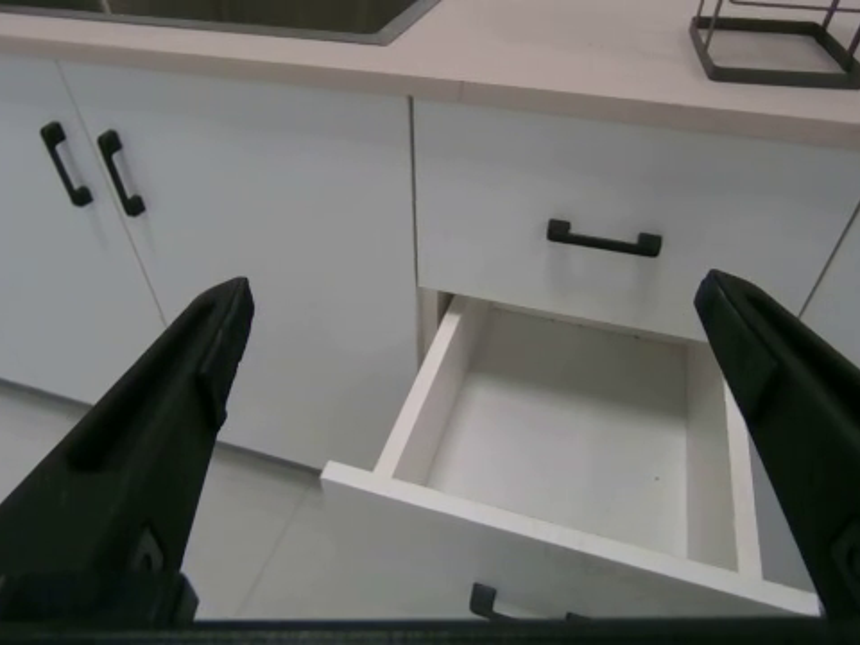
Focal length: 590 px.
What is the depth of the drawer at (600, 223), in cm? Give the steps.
Physical size ≈ 37.0 cm
Edge pixels: (417, 202), (832, 251)
Apparent size = √((832 − 417)² + (251 − 202)²) = 418 px
Depth = focal length × physical size / apparent size = 590 × 37.0 / 418 = 52.2 cm
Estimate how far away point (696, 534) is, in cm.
59.6
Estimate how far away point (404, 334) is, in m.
0.703
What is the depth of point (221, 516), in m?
0.993
